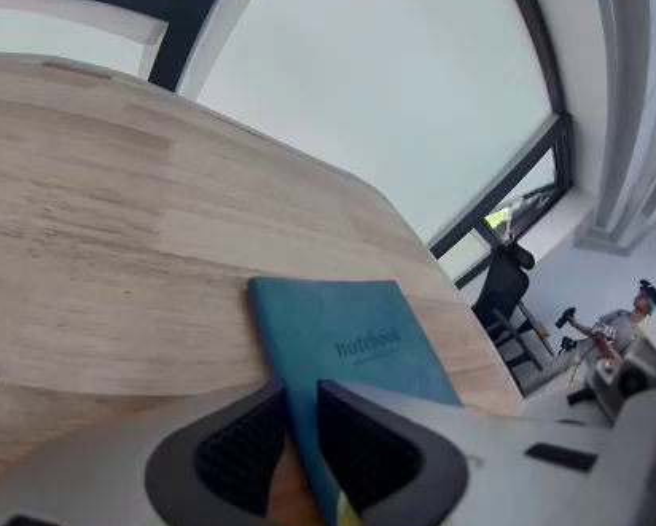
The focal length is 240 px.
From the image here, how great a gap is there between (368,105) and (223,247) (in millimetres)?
871

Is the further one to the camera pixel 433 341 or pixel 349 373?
pixel 433 341

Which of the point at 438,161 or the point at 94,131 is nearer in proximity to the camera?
the point at 94,131

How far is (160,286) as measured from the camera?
0.103 meters

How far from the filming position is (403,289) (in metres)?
0.284

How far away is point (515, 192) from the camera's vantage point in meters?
1.748

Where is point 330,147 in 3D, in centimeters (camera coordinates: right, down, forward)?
(1.6, -43.9, 86.5)

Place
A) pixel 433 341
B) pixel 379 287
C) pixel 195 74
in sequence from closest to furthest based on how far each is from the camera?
pixel 379 287, pixel 433 341, pixel 195 74

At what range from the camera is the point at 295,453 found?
0.098 meters

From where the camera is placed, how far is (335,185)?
0.405 m

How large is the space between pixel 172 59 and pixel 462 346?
32.41 inches

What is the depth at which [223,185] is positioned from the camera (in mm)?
197

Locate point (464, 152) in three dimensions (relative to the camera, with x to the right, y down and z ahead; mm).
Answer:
(694, -550, 1087)

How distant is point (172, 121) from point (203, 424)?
0.306 m

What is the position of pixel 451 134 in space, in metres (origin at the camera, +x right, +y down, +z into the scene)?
(0.577, -0.582, 0.985)

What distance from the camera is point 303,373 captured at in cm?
11.8

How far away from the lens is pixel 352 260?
9.88 inches

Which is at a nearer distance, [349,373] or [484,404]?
[349,373]

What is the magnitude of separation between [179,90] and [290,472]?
0.851m

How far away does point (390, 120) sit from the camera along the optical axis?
2.791 feet

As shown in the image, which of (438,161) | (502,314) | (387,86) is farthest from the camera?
(502,314)

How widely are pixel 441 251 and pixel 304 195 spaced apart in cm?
147.9

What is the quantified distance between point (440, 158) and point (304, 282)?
1192 mm
